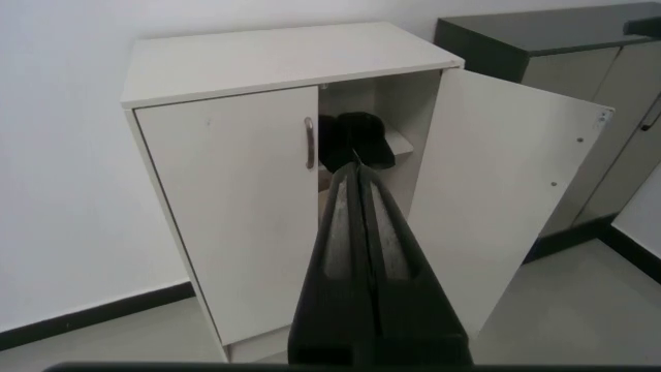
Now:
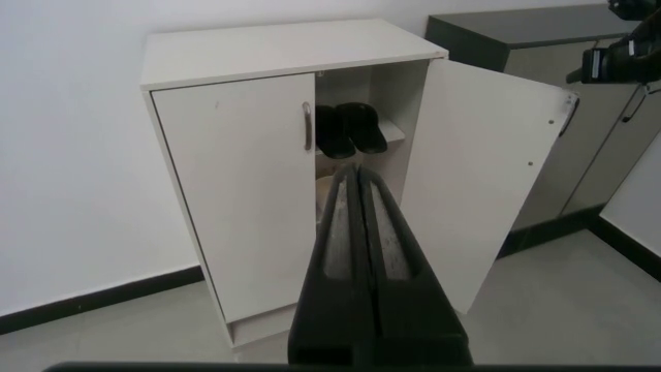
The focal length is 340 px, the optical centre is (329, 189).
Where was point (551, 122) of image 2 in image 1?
[579, 140]
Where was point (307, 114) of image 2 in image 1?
[309, 129]
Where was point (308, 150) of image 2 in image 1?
[310, 168]
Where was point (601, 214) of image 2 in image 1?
[613, 223]
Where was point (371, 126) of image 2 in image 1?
[377, 141]
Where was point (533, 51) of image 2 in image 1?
[554, 58]
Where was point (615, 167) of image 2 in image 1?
[630, 177]
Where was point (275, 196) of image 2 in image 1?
[274, 217]
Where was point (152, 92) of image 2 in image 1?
[135, 110]
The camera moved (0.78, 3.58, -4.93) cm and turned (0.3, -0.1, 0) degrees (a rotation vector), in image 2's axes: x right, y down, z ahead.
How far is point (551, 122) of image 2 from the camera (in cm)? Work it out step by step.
Same point in image 1: (579, 140)
Lens distortion: small
Corrected for the turn = (579, 140) rotated by (-0.3, 0.1, 0) degrees = (580, 142)
Disparity in x = 580 − 551 = 29 px
Pixels from centre = 580 − 329 = 251 px
Depth = (focal length × move right − pixels from centre × move ahead) / disparity = (340 × 0.78 − 251 × (-4.93)) / 29 = (265.2 − (-1237.43)) / 29 = 1502.63 / 29 = 51.8 cm
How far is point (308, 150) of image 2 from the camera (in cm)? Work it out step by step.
Same point in image 1: (310, 168)
Lens distortion: small
Corrected for the turn = (310, 168) rotated by (-0.3, 0.1, 0) degrees = (311, 170)
Disparity in y = 170 − 150 = 20 px
Pixels from centre = 170 − 189 = -19 px
Depth = (focal length × move down − pixels from centre × move ahead) / disparity = (340 × 3.58 − (-19) × (-4.93)) / 20 = (1217.2 − 93.67) / 20 = 1123.53 / 20 = 56.2 cm
